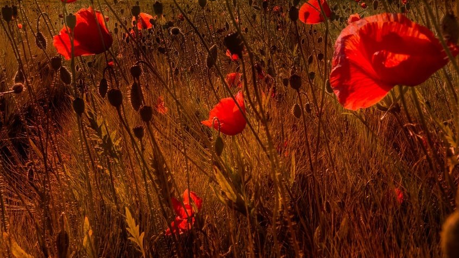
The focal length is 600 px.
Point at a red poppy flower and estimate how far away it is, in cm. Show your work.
Position in the image: (383, 58)
Opposite edges: (329, 79), (452, 43)
Apparent size = √((452 − 329)² + (79 − 43)²) = 128 px
True size ≈ 6.5 cm
Depth = focal length × true size / apparent size = 600 × 6.5 / 128 = 30.5 cm
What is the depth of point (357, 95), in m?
0.334
